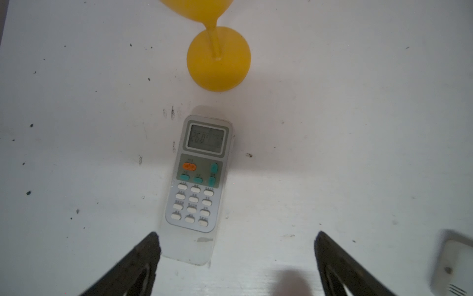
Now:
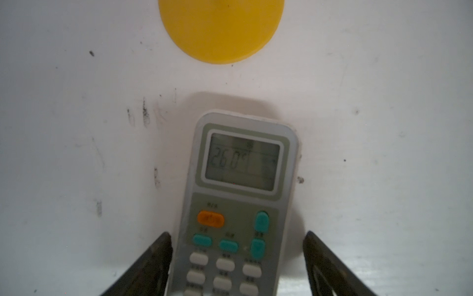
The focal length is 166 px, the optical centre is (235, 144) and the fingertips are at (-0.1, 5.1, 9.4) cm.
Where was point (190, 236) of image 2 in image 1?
[178, 175]
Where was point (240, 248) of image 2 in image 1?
[202, 181]
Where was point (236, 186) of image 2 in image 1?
[202, 151]
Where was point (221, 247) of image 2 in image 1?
[193, 181]
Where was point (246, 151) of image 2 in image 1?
[208, 134]
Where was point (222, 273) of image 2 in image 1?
[193, 194]
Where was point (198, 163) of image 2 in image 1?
[184, 139]
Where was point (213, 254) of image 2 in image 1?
[189, 184]
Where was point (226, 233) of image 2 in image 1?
[196, 174]
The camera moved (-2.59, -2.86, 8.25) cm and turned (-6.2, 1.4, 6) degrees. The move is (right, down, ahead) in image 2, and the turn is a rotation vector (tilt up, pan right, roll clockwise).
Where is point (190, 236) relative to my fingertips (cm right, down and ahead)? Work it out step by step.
Same point in image 1: (178, 175)
Lens distortion: small
Without the rotation = (178, 175) rotated by (6.2, -1.4, -6) degrees = (177, 163)
Disparity in y = 163 - 236 = -73 px
Pixels from centre = 163 - 144 = 19 px
Depth = (focal length * move down - pixels from centre * move ahead) / disparity = (166 * (-2.86) - 19 * 8.25) / (-73) = (-474.76 - 156.75) / (-73) = -631.51 / (-73) = 8.7 cm
Right of the camera ≈ -2.4 cm
Down from the camera ≈ 4.5 cm
From the fingertips = (right, down, depth) - fingertips = (-2.4, 4.5, 8.7) - (-0.1, 5.1, 9.4) = (-2.3, -0.6, -0.7) cm
Would the fingertips close on that exact spot? maybe
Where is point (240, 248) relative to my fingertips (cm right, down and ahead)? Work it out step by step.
Same point in image 1: (202, 181)
Lens distortion: small
Without the rotation = (202, 181) rotated by (6.2, -1.4, -6) degrees = (202, 166)
Disparity in y = 166 - 248 = -82 px
Pixels from centre = 166 - 144 = 22 px
Depth = (focal length * move down - pixels from centre * move ahead) / disparity = (166 * (-2.86) - 22 * 8.25) / (-82) = (-474.76 - 181.5) / (-82) = -656.26 / (-82) = 8.0 cm
Right of the camera ≈ 0.2 cm
Down from the camera ≈ 4.7 cm
From the fingertips = (right, down, depth) - fingertips = (0.2, 4.7, 8.0) - (-0.1, 5.1, 9.4) = (0.3, -0.4, -1.4) cm
Would the fingertips close on that exact spot? yes
